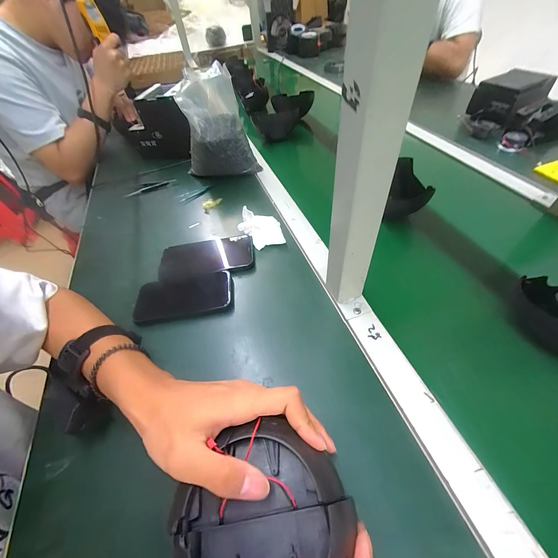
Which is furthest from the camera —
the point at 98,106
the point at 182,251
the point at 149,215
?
the point at 98,106

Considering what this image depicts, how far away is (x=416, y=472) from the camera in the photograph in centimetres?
25.5

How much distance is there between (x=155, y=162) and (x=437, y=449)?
0.846m

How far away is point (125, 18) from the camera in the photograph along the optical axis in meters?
0.765

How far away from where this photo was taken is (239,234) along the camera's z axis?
48.6 cm

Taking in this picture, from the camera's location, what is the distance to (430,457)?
261mm

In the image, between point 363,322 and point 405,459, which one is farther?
point 363,322

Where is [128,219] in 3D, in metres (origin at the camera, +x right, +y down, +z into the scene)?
(-0.336, -0.132, 0.583)

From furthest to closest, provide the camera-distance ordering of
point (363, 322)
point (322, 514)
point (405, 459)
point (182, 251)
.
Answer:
1. point (182, 251)
2. point (363, 322)
3. point (405, 459)
4. point (322, 514)

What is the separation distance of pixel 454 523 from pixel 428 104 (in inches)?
48.94

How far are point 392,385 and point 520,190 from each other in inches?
19.51

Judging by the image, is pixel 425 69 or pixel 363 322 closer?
pixel 363 322

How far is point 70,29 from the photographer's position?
69.9cm

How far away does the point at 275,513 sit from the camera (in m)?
0.188

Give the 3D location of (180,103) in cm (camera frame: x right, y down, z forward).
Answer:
(-19.9, -35.5, 52.9)

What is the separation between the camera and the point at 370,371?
314 mm

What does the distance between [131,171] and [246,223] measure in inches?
18.19

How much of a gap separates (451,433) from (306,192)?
30.44 inches

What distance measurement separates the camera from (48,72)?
74.4cm

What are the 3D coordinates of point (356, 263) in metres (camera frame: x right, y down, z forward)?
(0.096, -0.020, 0.323)

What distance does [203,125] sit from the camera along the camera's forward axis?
0.545m

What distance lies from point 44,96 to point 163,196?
49.3 cm

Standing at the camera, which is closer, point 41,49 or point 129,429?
point 129,429
